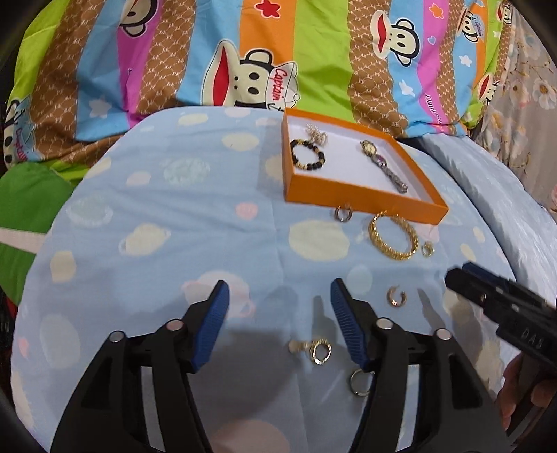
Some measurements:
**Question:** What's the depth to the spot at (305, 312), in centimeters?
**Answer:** 13.6 cm

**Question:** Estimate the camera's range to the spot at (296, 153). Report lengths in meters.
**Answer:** 0.265 m

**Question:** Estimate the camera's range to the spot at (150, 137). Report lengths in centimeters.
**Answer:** 25.3 cm

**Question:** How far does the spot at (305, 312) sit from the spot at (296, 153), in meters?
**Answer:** 0.200 m

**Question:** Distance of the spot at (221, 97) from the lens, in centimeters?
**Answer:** 38.0 cm

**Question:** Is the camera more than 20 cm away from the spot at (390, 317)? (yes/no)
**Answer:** no

